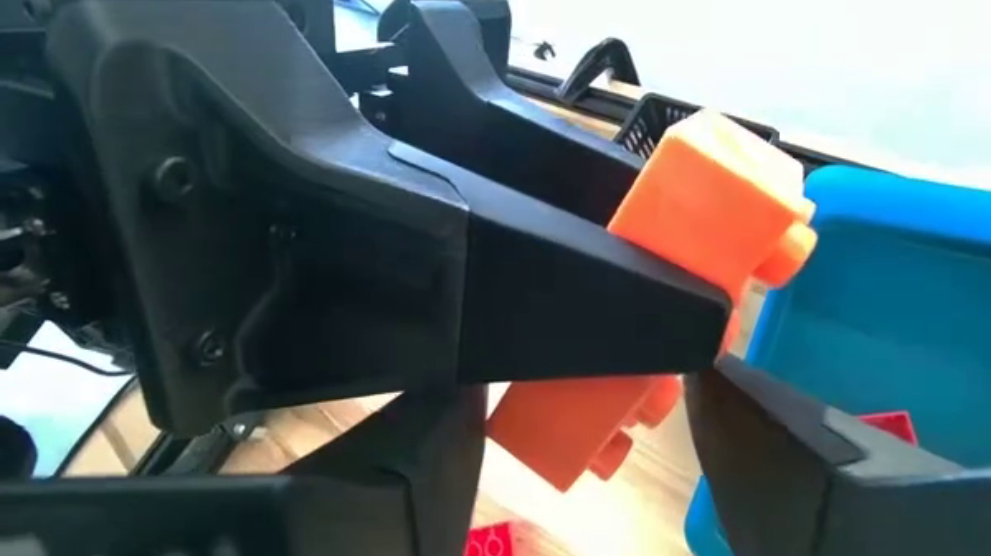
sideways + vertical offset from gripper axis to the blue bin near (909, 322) right by 23.5 centimeters, down by 9.9 centimeters
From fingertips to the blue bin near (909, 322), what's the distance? 33.9 centimeters
